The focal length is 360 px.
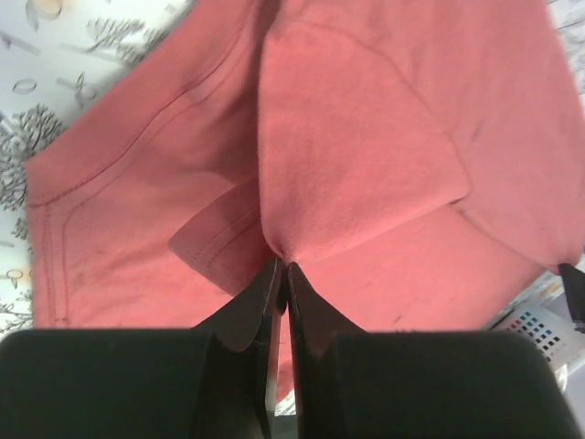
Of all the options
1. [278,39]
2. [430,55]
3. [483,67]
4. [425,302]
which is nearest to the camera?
[278,39]

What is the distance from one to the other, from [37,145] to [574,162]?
0.440 m

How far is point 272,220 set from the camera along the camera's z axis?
160 mm

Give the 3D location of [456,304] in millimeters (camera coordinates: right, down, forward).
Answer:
(226, 107, 470)

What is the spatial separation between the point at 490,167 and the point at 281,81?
8.58 inches

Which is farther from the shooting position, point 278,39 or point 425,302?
point 425,302

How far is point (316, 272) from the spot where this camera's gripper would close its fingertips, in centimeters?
13.5

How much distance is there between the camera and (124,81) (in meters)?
0.138

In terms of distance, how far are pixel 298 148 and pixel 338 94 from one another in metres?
0.038

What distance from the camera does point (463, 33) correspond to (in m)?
0.203

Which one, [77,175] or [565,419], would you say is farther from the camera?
[77,175]

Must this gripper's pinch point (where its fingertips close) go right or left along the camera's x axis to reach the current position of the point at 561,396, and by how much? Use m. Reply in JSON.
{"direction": "right", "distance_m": 0.025}

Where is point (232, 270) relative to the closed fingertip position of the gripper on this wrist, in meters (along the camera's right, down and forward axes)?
(-0.023, 0.003, 0.013)

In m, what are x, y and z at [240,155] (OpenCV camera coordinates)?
(-0.023, -0.034, 0.183)

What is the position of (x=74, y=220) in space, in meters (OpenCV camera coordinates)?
(-0.098, -0.001, 0.165)

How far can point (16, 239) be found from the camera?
0.529 feet

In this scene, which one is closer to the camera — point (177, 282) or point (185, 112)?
point (185, 112)

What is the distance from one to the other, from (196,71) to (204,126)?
0.026 m

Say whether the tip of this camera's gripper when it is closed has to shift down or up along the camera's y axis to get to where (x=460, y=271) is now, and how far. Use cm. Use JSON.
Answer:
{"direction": "down", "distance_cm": 3.7}

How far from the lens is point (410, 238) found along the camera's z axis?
0.314m

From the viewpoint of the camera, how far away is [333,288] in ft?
1.003

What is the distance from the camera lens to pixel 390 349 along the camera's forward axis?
1.26 inches

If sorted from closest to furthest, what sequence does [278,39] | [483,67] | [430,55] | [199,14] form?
[199,14] → [278,39] → [430,55] → [483,67]

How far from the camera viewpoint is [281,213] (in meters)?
0.163

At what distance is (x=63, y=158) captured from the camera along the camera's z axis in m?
0.143

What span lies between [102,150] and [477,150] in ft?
0.852

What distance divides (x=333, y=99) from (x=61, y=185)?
133mm
